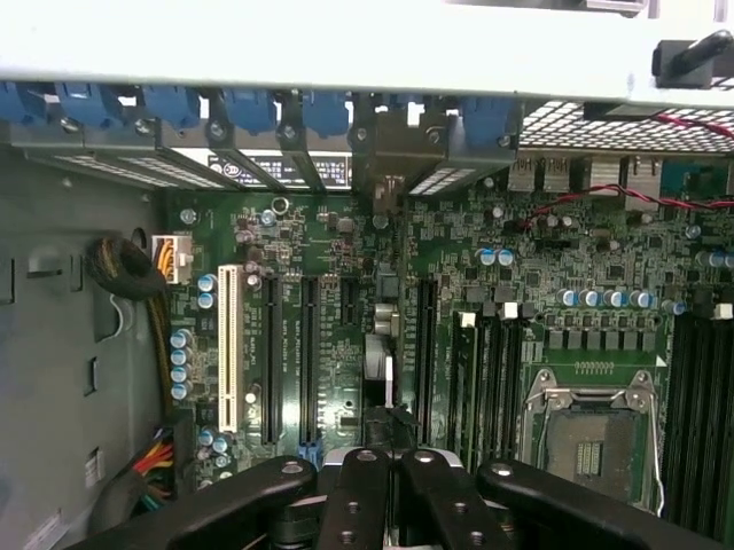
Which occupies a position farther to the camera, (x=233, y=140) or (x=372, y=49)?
(x=233, y=140)

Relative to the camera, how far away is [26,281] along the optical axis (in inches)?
5.67

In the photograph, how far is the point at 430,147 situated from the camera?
12.7cm

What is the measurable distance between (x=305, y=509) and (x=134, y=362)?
15.8 cm

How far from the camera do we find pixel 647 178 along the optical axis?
21.1cm

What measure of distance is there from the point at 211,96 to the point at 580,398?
234 mm

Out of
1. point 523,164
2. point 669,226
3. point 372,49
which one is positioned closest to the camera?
point 372,49

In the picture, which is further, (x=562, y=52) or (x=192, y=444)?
(x=192, y=444)

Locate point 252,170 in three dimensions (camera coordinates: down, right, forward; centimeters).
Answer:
(-4.2, -4.3, 17.0)

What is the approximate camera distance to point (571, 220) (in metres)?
0.234

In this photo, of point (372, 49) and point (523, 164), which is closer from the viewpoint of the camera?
point (372, 49)

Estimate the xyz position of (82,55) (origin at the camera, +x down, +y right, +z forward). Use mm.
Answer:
(-43, -54, 84)

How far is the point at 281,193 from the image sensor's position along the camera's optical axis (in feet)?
0.772

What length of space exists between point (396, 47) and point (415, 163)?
52 millimetres

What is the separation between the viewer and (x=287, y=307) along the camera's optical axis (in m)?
0.240

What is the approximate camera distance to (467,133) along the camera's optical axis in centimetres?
12.3

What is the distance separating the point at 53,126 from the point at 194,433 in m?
0.169

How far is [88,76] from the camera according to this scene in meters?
0.086

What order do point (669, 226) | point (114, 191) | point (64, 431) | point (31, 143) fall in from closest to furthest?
point (31, 143) → point (64, 431) → point (114, 191) → point (669, 226)

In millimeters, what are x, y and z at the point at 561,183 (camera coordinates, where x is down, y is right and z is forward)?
(-48, 97, 224)

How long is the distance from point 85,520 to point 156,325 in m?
0.090

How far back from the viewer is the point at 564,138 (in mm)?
187

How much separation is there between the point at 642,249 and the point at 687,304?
0.133ft
